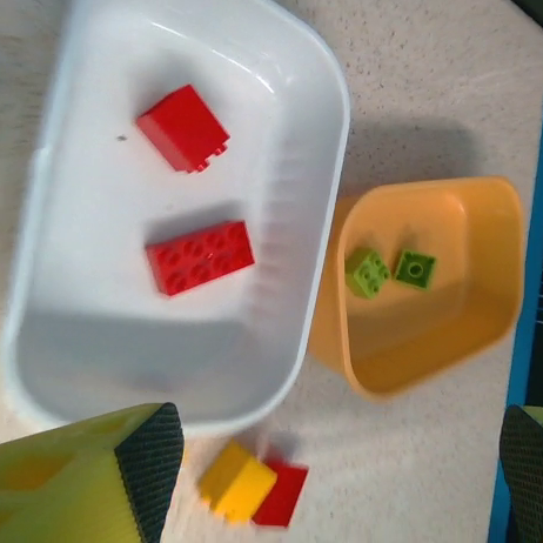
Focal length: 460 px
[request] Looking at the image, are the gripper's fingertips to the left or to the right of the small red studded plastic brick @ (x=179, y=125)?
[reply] right
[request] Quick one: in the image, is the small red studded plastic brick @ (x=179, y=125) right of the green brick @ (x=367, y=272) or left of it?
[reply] left
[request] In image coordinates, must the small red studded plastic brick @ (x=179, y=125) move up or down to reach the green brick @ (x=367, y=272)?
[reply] down
